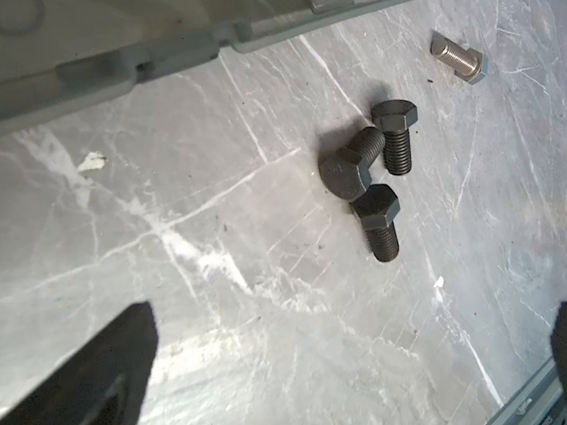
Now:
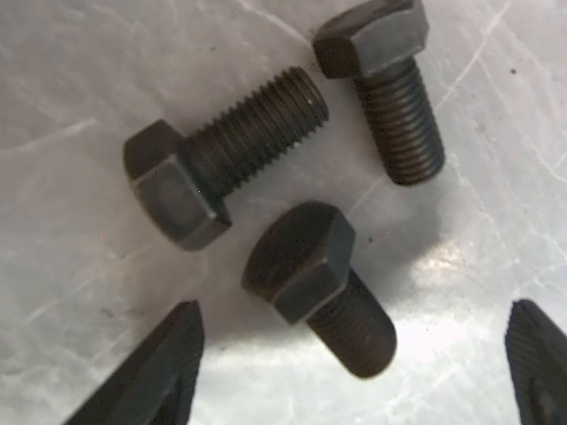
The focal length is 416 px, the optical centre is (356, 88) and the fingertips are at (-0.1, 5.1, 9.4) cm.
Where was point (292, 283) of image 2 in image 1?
[390, 206]
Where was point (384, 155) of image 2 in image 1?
[388, 163]
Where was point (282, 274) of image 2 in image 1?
[386, 203]
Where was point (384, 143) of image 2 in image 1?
[390, 158]
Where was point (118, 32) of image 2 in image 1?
[310, 108]
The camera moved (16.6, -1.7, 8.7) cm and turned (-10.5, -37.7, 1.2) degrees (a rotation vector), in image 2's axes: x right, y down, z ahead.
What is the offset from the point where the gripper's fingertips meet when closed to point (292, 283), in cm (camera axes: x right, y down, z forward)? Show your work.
In image 1: (390, 206)
Lens distortion: small
Corrected for the turn = (390, 206) rotated by (10.5, 37.7, -1.2) degrees = (729, 145)
Shift in x = 729 - 292 = 437 px
Pixels from centre = 729 - 356 = 373 px
Depth = (focal length · move right - pixels from centre · move ahead) / shift = (416 · 16.6 - 373 · 8.7) / 437 = (6905.6 - 3245.1) / 437 = 3660.5 / 437 = 8.4 cm
Right of the camera ≈ -1.3 cm
Down from the camera ≈ 3.7 cm
From the fingertips = (right, down, depth) - fingertips = (-1.3, 3.7, 8.4) - (-0.1, 5.1, 9.4) = (-1.2, -1.4, -1.0) cm
If I closed now, would that point be between the fingertips? maybe
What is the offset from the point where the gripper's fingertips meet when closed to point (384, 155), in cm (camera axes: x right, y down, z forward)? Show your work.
In image 1: (388, 163)
Lens distortion: small
Corrected for the turn = (388, 163) rotated by (10.5, 37.7, -1.2) degrees = (730, 90)
Shift in x = 730 - 384 = 346 px
Pixels from centre = 730 - 356 = 374 px
Depth = (focal length · move right - pixels from centre · move ahead) / shift = (416 · 16.6 - 374 · 8.7) / 346 = (6905.6 - 3253.8) / 346 = 3651.8 / 346 = 10.6 cm
Right of the camera = (x - centre x) · depth / focal length = (384 - 356) · 10.6 / 416 = 0.7 cm
Down from the camera = (y - centre y) · depth / focal length = (155 - 88) · 10.6 / 416 = 1.7 cm
From the fingertips = (right, down, depth) - fingertips = (0.7, 1.7, 10.6) - (-0.1, 5.1, 9.4) = (0.8, -3.4, 1.2) cm
If I closed now, would that point be between the fingertips? no
